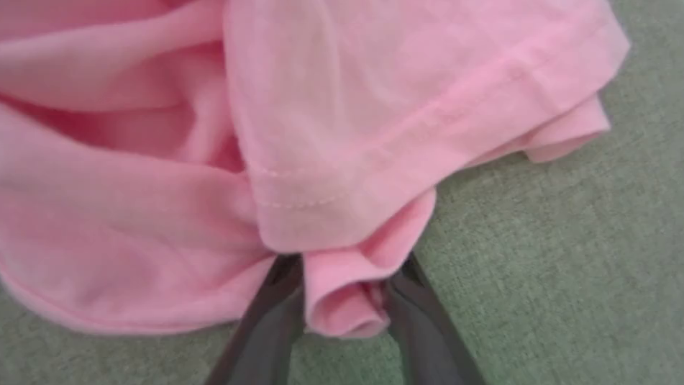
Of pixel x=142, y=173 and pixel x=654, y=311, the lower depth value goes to pixel x=142, y=173.
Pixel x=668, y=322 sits 12.5 cm from the camera.
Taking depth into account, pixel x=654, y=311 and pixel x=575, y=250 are 4.2 cm apart.
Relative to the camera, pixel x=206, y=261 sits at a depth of 8.7 cm.
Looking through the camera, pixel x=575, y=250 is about 11.8 cm away.
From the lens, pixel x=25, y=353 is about 8.6 cm away.
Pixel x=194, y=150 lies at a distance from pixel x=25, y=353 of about 6.6 cm.
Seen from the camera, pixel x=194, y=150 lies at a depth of 8.5 cm.
